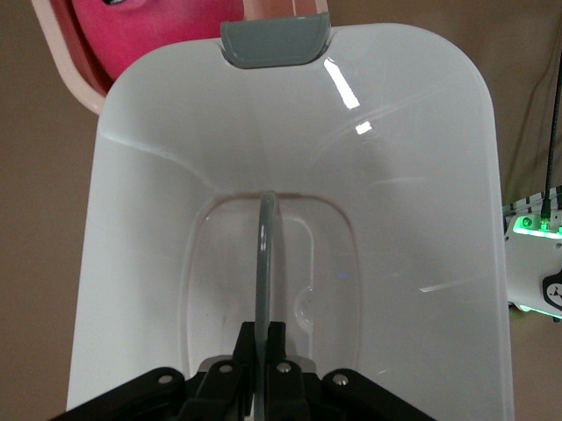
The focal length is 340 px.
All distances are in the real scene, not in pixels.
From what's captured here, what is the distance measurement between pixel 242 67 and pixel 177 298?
140 mm

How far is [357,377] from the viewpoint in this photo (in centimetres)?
11.0

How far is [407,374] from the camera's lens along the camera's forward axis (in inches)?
7.08

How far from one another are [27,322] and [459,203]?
1.378ft

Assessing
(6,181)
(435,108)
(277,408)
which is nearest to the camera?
(277,408)

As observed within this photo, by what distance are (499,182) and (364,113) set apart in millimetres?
78

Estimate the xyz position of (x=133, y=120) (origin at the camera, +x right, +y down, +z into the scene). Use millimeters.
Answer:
(-87, -54, 195)

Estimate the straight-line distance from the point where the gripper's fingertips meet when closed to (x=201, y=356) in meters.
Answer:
0.058

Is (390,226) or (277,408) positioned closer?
(277,408)

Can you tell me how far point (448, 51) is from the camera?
176 mm

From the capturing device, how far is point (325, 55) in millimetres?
185

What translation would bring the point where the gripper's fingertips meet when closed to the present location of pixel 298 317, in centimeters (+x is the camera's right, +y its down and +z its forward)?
(1.9, -0.1, 3.5)

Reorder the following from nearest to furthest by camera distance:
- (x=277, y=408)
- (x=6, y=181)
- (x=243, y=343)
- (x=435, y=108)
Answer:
(x=277, y=408) → (x=243, y=343) → (x=435, y=108) → (x=6, y=181)

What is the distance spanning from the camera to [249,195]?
0.208 metres

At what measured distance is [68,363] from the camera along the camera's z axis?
1.217 feet

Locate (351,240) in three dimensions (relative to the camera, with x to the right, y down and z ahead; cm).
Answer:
(4.0, 1.6, 20.0)

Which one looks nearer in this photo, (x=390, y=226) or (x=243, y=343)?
(x=243, y=343)

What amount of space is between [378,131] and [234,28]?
96mm

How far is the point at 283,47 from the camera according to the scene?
184 millimetres

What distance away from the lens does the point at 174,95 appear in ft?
0.639

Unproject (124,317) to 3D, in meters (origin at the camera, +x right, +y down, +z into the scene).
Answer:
(-0.089, 0.058, 0.189)

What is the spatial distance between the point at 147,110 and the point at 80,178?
0.207 m

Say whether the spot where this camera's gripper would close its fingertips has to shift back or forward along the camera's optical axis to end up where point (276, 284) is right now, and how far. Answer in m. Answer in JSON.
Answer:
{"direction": "forward", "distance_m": 0.035}

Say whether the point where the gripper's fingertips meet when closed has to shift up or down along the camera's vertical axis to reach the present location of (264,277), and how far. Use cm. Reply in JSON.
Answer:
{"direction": "up", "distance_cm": 3.1}

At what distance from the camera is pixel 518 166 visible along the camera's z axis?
0.517 meters

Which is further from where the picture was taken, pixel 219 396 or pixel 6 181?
pixel 6 181

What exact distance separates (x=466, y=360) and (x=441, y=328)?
0.72 inches
